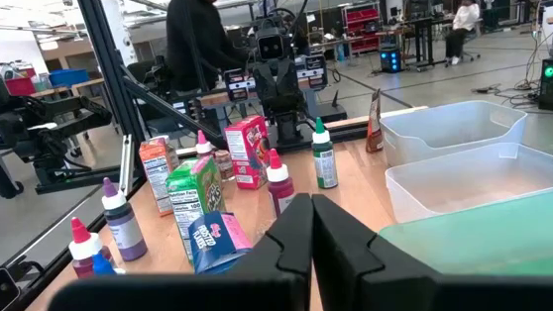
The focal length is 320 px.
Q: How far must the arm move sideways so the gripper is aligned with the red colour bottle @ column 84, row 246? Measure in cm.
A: Seen from the wrist camera, the red colour bottle @ column 84, row 246 is offset from the fingertips by 20.8 cm to the left.
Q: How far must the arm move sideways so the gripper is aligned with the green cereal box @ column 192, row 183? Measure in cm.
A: Seen from the wrist camera, the green cereal box @ column 192, row 183 is offset from the fingertips by 11.5 cm to the left.
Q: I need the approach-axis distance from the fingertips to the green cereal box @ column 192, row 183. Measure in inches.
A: Looking down the gripper's axis, the fingertips are behind the green cereal box @ column 192, row 183 by 9.4 in.
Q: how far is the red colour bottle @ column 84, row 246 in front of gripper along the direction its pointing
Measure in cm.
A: Looking down the gripper's axis, the fingertips are behind the red colour bottle @ column 84, row 246 by 16.9 cm.
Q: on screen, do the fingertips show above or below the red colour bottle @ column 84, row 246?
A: In the camera image, the fingertips are above the red colour bottle @ column 84, row 246.
